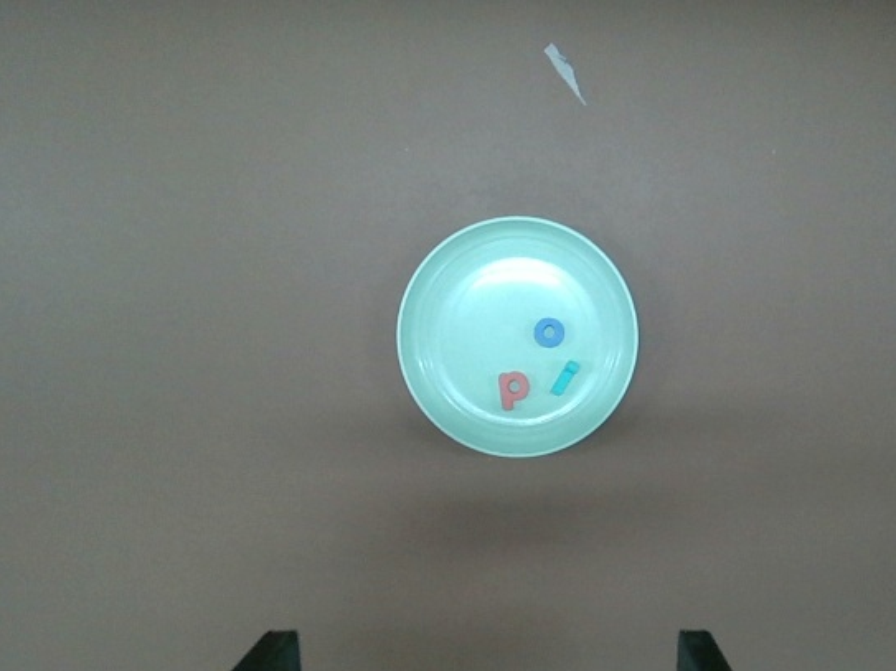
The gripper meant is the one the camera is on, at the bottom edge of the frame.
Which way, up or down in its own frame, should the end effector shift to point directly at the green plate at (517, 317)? Up
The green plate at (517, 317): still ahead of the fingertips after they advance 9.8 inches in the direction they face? Yes
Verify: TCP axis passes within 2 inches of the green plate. No
